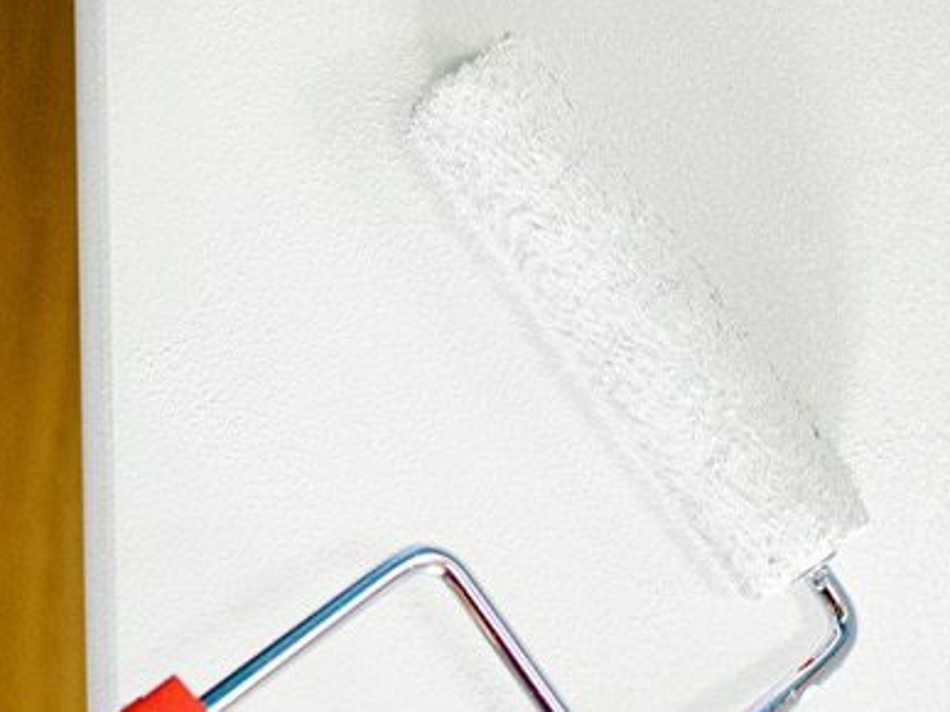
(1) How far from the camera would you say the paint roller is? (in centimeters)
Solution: 59.5
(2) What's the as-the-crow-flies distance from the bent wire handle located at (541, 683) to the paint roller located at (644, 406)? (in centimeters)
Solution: 7.8
